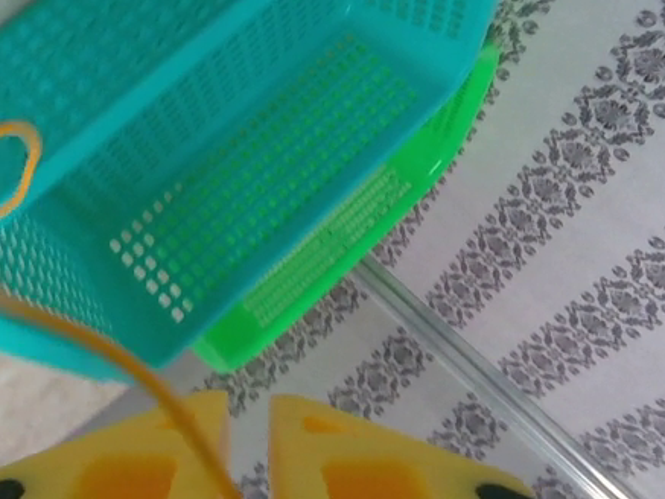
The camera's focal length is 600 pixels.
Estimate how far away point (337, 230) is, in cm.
69.8
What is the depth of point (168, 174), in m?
0.451
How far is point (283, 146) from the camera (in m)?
0.451
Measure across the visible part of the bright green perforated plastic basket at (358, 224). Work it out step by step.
Real size ≈ 38.2 cm
Edges: (214, 368), (489, 86)
Size in pixels = √((489 - 214)² + (368 - 86)²) = 394 px
